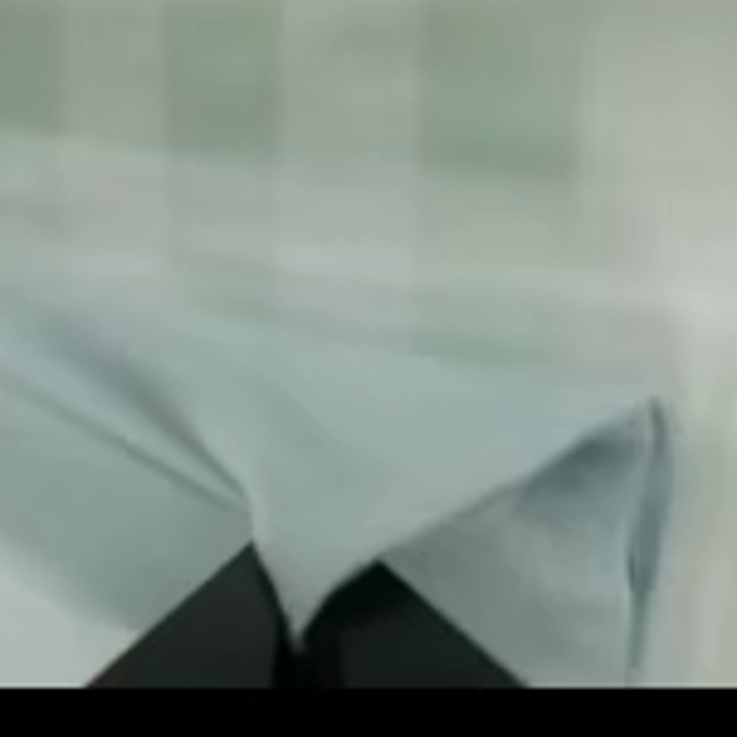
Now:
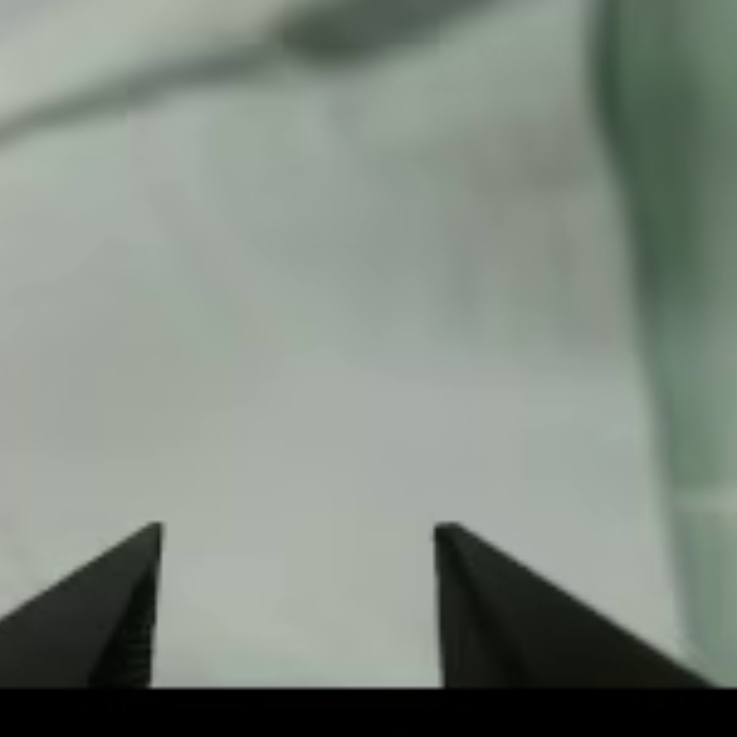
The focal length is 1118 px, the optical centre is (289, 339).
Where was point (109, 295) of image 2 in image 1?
out of view
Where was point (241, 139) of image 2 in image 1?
out of view
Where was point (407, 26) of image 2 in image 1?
out of view
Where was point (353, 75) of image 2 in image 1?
out of view
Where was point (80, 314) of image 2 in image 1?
out of view
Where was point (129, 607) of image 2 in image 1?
on the gripper
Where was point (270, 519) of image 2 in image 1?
out of view
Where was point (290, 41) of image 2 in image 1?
out of view
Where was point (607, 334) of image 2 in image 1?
out of view
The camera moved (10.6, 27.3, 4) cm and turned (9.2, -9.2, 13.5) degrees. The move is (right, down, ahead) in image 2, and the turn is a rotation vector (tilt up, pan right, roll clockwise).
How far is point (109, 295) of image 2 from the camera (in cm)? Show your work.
In image 1: out of view, so can't triangulate
Depth ≈ 31.6 cm
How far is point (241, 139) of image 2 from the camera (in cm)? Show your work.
In image 1: out of view, so can't triangulate
Depth ≈ 26.8 cm
